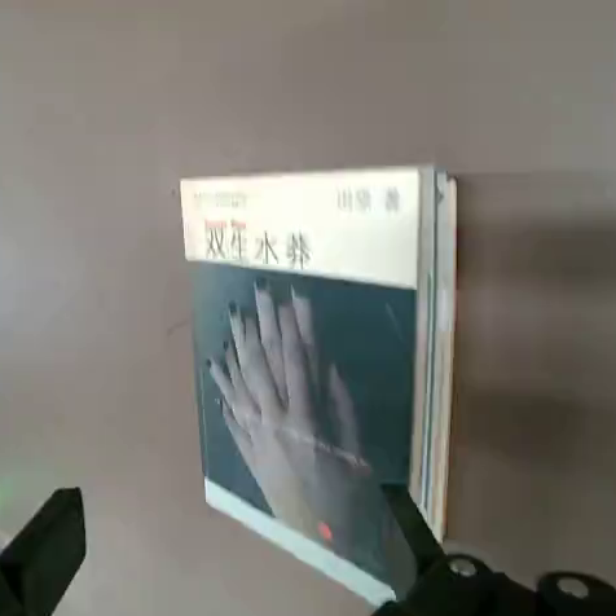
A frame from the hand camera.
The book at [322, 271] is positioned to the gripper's right.
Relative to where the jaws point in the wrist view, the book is 2.5 inches up.
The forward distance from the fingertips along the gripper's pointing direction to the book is 4.1 inches.
